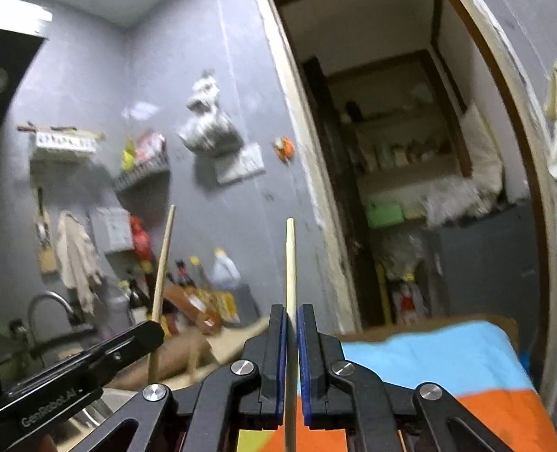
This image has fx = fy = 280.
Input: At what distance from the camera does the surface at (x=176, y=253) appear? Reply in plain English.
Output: It's 40.5 inches away.
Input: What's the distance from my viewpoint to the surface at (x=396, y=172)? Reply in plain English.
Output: Roughly 74.9 inches from the viewpoint.
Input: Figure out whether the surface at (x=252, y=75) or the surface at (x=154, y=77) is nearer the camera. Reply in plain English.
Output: It looks like the surface at (x=252, y=75) is nearer.
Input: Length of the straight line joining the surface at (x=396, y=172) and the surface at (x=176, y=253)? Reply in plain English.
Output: Looks like 62.6 inches.
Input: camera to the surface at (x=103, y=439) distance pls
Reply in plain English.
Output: Around 1.7 inches.
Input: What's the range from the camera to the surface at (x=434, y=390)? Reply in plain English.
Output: I'd say 2.4 inches.
